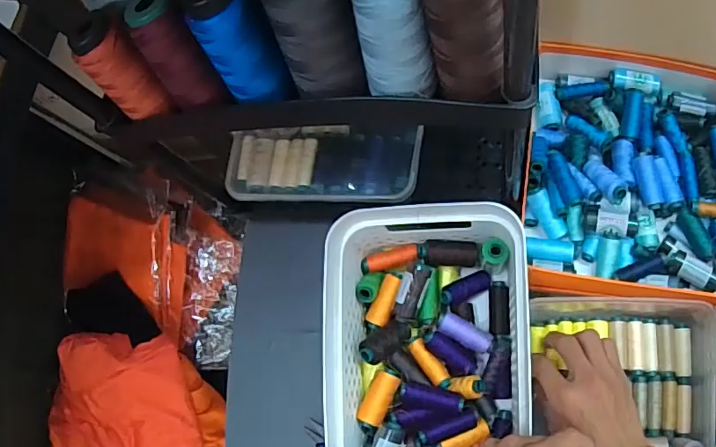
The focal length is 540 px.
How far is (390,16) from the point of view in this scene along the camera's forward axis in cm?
26.8

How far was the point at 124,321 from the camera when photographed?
80.1 centimetres

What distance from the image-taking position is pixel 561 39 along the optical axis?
50.3 centimetres

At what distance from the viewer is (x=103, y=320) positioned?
80.3cm

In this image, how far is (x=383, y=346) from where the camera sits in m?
0.492

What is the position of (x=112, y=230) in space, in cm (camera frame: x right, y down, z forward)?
(-35.6, -0.8, 73.3)

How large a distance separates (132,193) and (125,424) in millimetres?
328

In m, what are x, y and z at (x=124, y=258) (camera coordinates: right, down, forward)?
(-0.336, 0.033, 0.726)

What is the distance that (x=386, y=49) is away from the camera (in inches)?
11.62

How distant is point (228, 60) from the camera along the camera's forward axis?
321 millimetres

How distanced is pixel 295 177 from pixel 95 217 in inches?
15.76

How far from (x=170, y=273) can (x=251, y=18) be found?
20.47 inches

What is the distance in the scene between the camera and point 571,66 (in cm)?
55.9

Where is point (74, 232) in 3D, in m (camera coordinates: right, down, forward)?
(-0.447, -0.011, 0.770)

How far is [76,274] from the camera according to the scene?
76.3 centimetres
